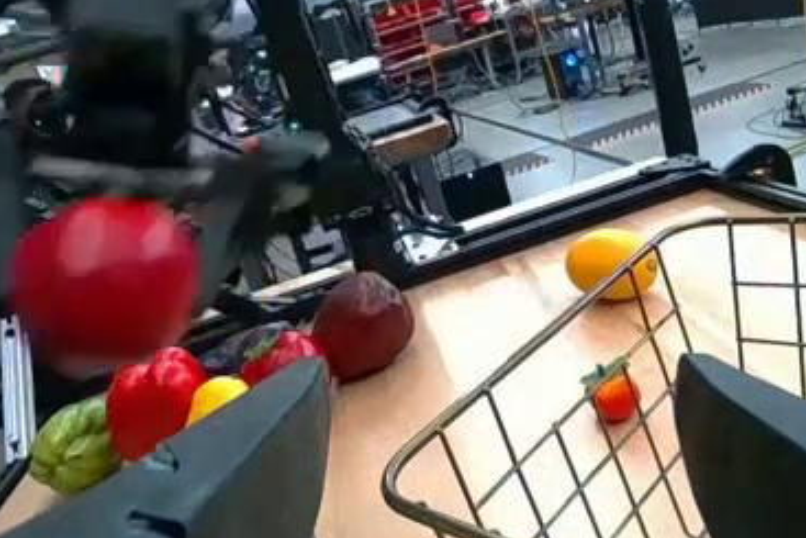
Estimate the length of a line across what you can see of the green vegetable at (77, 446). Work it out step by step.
Physical size ≈ 5.5 cm
Edge pixels: (32, 458), (108, 439)
Size in the image = √((108 - 32)² + (458 - 439)²) = 78 px
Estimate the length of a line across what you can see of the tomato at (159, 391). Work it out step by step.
Physical size ≈ 7.8 cm
Edge pixels: (110, 430), (198, 362)
Size in the image = √((198 - 110)² + (430 - 362)²) = 111 px
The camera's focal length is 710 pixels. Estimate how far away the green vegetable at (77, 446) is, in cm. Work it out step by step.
Depth = focal length · physical size / size in the image = 710 · 5.5 / 78 = 50.1 cm
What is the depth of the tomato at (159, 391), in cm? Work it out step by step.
Depth = focal length · physical size / size in the image = 710 · 7.8 / 111 = 49.9 cm
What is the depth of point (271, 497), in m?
0.077
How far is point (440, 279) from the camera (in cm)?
74.5
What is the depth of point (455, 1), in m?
4.661
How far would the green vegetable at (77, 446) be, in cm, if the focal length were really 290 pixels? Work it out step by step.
Depth = focal length · physical size / size in the image = 290 · 5.5 / 78 = 20.4 cm
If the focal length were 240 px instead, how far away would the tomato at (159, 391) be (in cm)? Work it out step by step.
Depth = focal length · physical size / size in the image = 240 · 7.8 / 111 = 16.9 cm
